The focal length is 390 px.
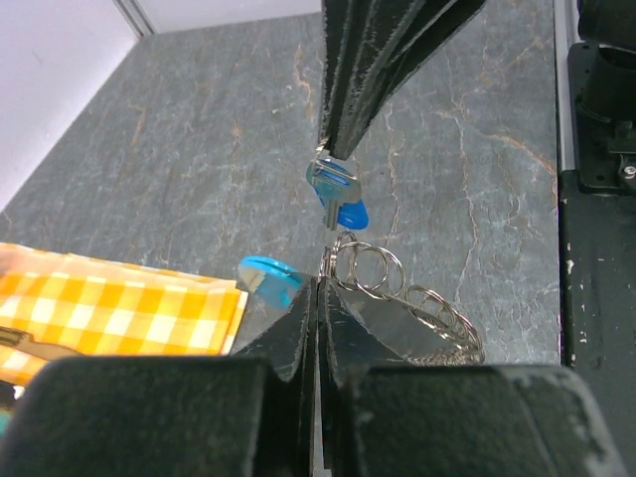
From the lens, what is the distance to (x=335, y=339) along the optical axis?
3.55 inches

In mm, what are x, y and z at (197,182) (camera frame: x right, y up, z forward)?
(-153, 69, 471)

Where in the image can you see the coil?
(439, 313)

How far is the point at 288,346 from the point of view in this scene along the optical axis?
0.086 meters

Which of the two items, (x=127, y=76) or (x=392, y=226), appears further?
(x=127, y=76)

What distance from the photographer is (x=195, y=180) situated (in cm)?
47.3

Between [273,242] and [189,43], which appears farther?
[189,43]

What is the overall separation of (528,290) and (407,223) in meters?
0.115

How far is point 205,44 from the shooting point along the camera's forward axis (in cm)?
65.8

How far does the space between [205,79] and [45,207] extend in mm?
291

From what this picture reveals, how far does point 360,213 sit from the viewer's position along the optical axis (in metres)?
0.178

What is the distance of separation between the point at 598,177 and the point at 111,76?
0.750 m

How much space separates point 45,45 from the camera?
24.41 inches

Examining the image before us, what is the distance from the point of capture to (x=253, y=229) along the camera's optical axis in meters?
0.407

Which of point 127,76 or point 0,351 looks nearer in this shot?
point 0,351

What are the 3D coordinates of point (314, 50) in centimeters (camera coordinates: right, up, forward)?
(-1.3, 27.3, 55.9)

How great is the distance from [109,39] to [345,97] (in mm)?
792

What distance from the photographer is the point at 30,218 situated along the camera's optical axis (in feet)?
1.717
